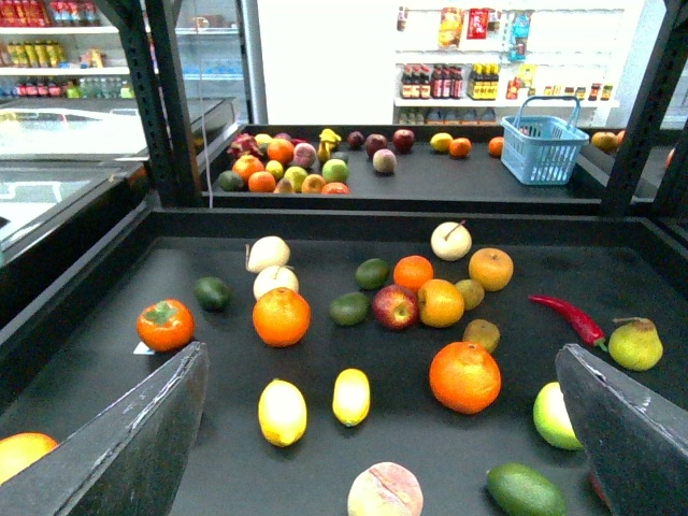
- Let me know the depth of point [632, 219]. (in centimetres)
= 100.6
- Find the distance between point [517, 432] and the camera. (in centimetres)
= 57.5
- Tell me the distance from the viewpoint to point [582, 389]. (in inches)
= 3.6
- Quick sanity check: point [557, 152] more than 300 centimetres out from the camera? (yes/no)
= no
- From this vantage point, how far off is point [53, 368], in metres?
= 0.689
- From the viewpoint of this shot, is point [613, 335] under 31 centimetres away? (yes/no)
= no
